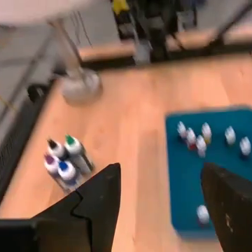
Please estimate how far the tray at (217,155) lies ahead of the gripper tips along its pointing axis. Tell me briefly.
Approx. 333mm.
Exercise: find the lateral displacement from the fingertips to the tray at (217,155). Tell me briefly.
Around 157mm to the right.
